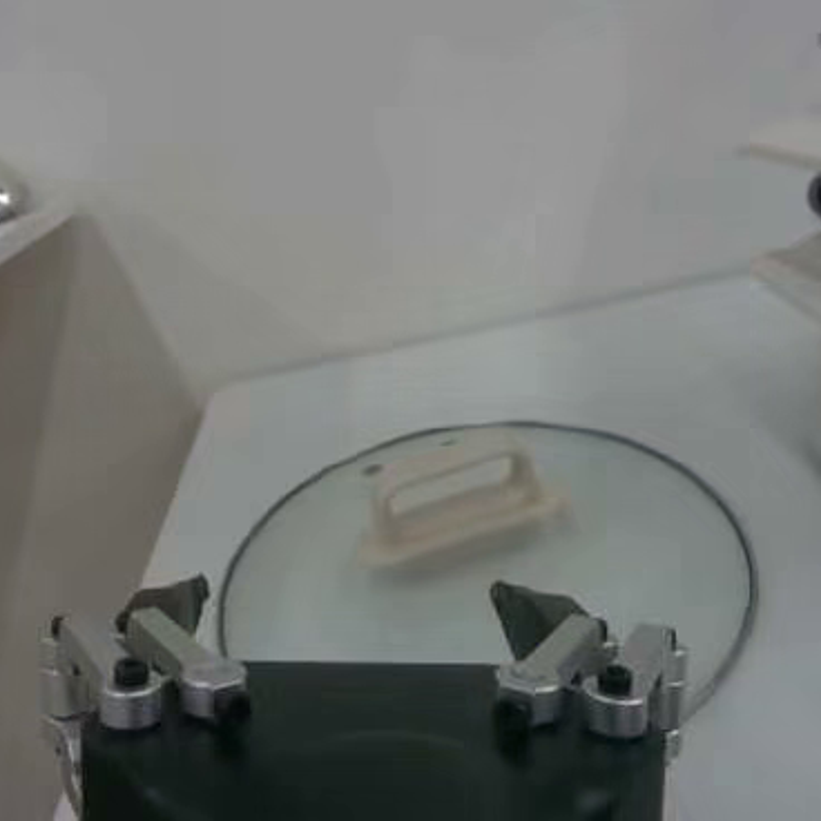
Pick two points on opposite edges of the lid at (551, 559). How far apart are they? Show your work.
True size ~ 28.3 cm
Edges: (257, 526), (755, 583)
Size in the image = sqrt((755 - 257)**2 + (583 - 526)**2) = 501 px
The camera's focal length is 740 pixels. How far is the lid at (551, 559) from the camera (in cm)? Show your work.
Distance = focal length * true size / size in the image = 740 * 28.3 / 501 = 41.8 cm
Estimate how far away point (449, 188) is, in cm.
62.6
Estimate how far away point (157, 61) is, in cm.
58.6
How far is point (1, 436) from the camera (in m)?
0.744
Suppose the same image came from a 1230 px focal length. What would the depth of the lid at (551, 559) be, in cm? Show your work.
Distance = focal length * true size / size in the image = 1230 * 28.3 / 501 = 69.5 cm
